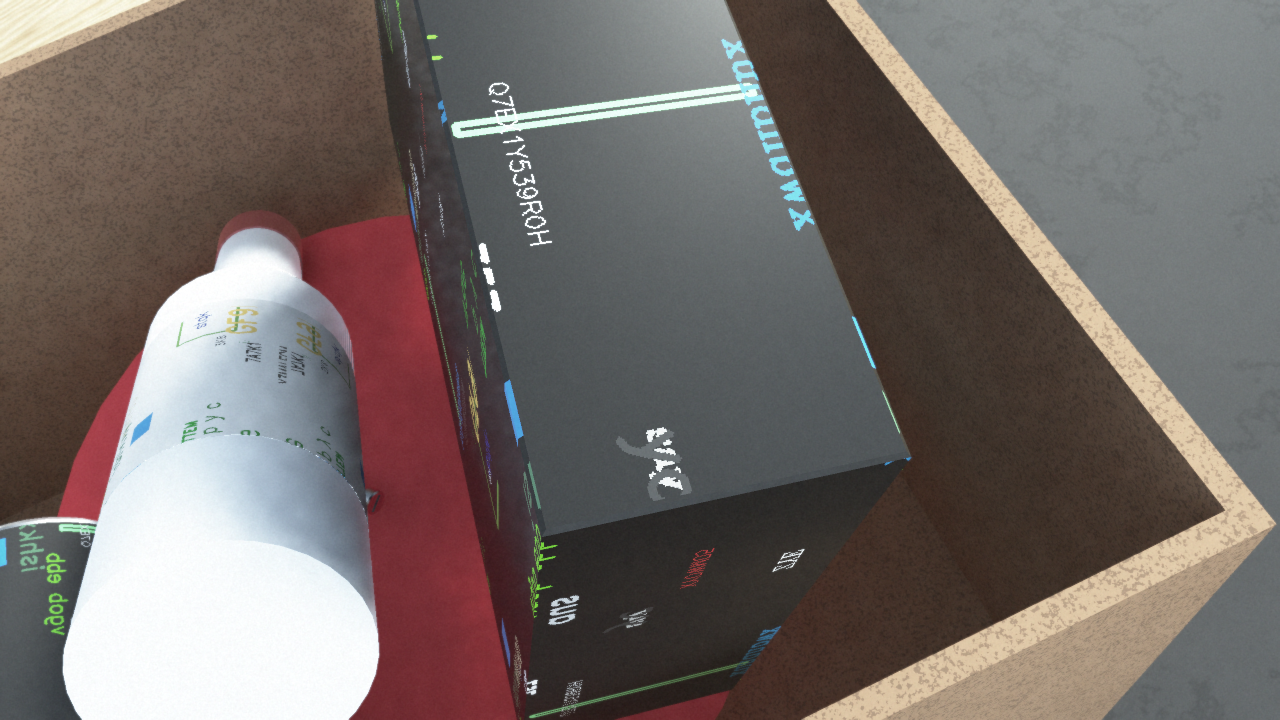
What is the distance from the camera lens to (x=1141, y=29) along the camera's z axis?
584mm

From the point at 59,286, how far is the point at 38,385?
0.201 feet

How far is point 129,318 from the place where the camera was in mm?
473

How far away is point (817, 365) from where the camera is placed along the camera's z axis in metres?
0.180

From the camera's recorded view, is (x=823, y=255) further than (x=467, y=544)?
No

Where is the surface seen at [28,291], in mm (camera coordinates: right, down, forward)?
(-234, -26, 440)

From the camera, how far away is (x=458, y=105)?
0.197m

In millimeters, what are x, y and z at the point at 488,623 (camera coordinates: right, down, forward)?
(-53, 92, 401)

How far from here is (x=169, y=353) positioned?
0.296 meters

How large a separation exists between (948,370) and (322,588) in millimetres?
218

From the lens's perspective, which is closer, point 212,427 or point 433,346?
point 212,427

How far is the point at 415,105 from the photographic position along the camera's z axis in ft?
0.827

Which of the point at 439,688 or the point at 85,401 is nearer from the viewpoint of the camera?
the point at 439,688

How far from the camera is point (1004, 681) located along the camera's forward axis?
0.833 feet

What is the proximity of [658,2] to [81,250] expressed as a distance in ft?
1.015

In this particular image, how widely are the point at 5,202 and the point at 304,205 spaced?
10.6 cm

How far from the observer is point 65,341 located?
469 millimetres
